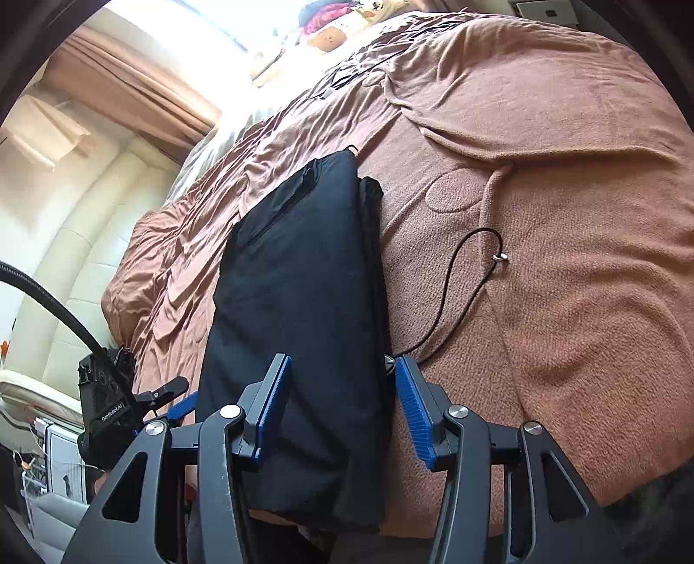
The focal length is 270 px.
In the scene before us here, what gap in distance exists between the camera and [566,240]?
0.415ft

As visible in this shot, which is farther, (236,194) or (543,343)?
(236,194)

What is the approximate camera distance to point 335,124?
0.39 m

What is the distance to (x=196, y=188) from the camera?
0.86m

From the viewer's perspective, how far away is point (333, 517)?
11.2cm

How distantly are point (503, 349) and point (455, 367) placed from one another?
0.099ft

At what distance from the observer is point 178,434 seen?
0.07 meters

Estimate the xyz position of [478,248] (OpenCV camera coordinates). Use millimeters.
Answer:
(90, -30, 163)

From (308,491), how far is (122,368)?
719mm

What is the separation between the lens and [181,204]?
881 millimetres

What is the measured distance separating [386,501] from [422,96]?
1.468ft

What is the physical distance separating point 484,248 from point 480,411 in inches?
3.98

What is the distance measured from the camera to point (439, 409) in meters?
0.08

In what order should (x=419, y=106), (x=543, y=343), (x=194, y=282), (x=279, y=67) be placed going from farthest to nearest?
(x=279, y=67), (x=194, y=282), (x=419, y=106), (x=543, y=343)

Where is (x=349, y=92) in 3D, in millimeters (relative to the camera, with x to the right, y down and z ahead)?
(12, -358, 390)

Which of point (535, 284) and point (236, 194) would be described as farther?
point (236, 194)

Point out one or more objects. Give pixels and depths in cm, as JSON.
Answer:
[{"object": "thin black drawstring", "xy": [446, 284], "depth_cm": 17.4}]

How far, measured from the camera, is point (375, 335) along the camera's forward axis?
0.541ft
